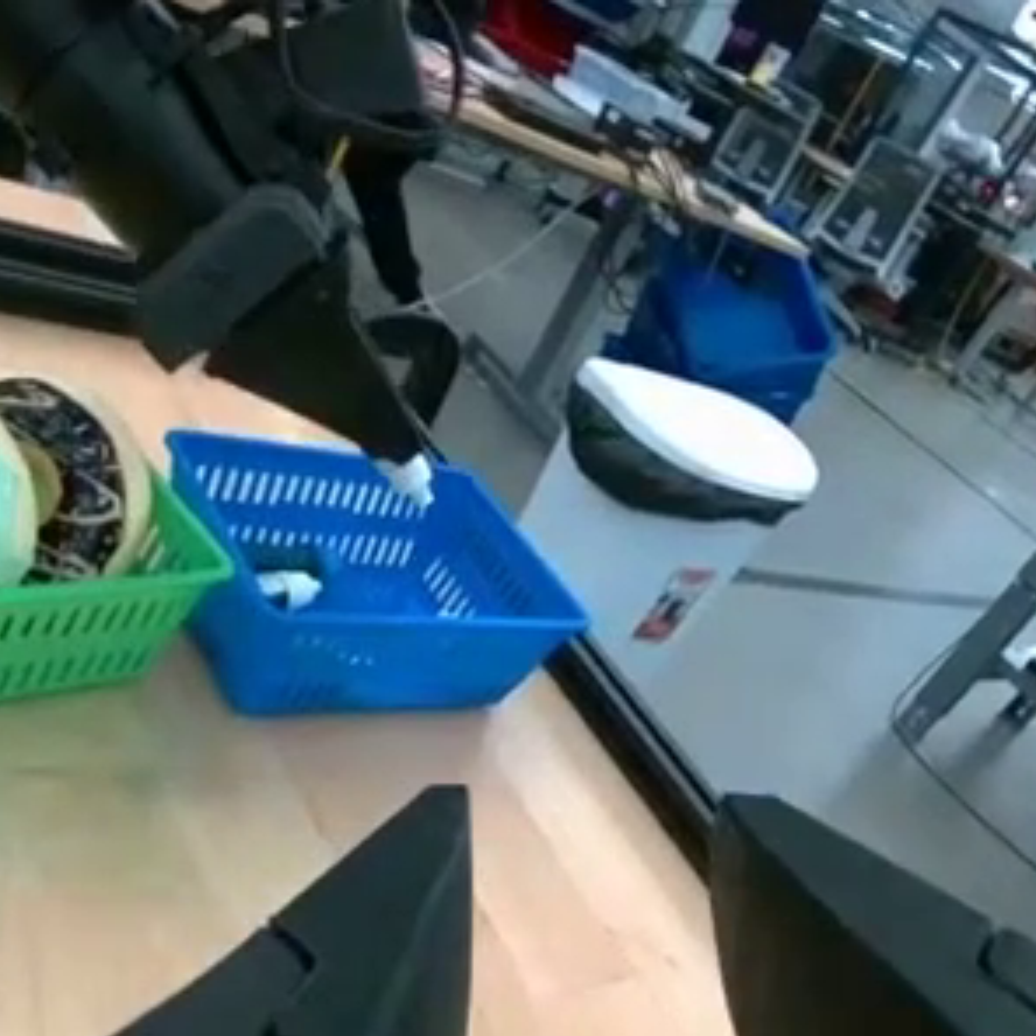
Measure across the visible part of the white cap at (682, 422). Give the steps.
Real size ≈ 41.2 cm
Edge pixels: (579, 378), (817, 480)
Apparent size = √((817 − 579)² + (480 − 378)²) = 259 px
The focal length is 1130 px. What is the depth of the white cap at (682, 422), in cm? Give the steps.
Depth = focal length × real size ÷ apparent size = 1130 × 41.2 ÷ 259 = 179.8 cm
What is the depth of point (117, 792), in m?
0.357
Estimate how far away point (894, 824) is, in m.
2.352
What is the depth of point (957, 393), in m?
5.363
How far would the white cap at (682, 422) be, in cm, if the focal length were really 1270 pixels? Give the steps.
Depth = focal length × real size ÷ apparent size = 1270 × 41.2 ÷ 259 = 202.0 cm
